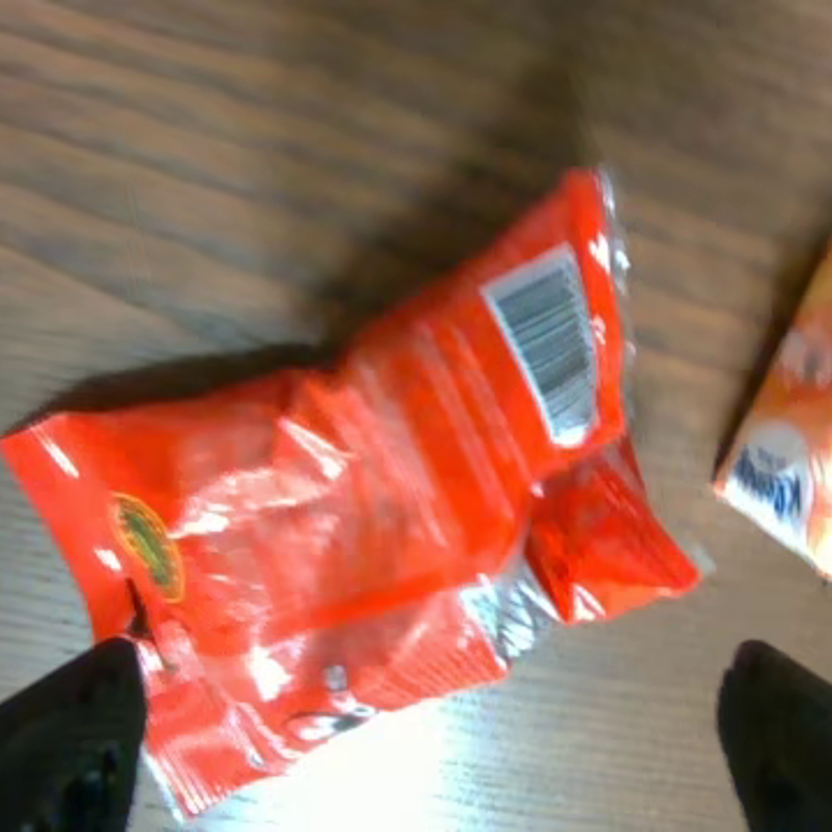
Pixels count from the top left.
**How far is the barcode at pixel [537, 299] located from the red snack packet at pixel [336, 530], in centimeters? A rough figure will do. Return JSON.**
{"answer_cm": 6}

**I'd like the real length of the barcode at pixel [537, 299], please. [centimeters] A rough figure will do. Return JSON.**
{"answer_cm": 4}

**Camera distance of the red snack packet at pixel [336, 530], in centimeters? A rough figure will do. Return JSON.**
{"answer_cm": 16}

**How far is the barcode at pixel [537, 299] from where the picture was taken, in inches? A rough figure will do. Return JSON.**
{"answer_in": 6}

